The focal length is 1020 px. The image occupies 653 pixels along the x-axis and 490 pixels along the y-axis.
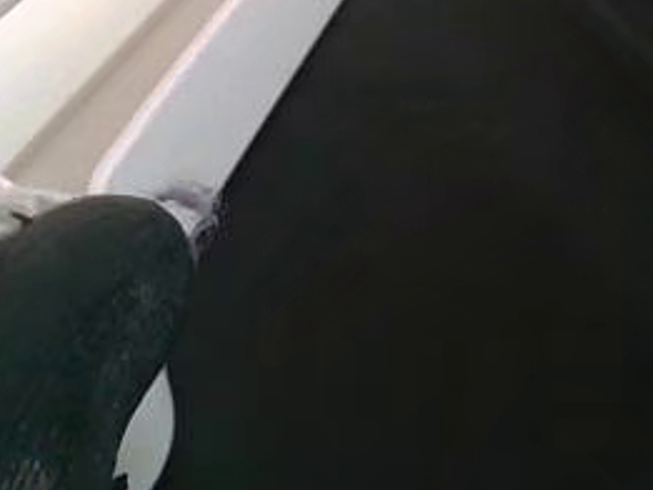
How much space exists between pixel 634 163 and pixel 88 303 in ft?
0.555

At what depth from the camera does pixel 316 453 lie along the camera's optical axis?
0.167 metres

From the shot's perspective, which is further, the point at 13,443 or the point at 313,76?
the point at 313,76

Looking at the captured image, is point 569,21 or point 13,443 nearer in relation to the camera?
point 13,443

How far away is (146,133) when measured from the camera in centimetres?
18.4

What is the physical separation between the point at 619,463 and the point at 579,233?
5.9 centimetres

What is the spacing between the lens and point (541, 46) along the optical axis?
26.9 cm

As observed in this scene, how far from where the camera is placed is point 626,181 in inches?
8.54

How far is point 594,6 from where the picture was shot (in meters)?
0.281

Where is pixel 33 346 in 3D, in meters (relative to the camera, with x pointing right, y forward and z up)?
(-0.020, 0.072, -0.007)

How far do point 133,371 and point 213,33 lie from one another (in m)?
0.133

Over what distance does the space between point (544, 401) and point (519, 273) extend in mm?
33

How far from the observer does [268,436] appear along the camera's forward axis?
172 mm

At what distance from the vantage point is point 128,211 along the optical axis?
9.4 centimetres

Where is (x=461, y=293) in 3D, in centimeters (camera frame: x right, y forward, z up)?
(2.6, 19.3, -0.9)

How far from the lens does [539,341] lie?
7.13 inches

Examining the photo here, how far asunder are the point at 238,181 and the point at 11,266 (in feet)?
0.496

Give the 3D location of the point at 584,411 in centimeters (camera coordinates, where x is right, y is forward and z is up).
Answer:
(4.2, 16.7, -2.7)

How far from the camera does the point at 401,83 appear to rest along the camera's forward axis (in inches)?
10.23
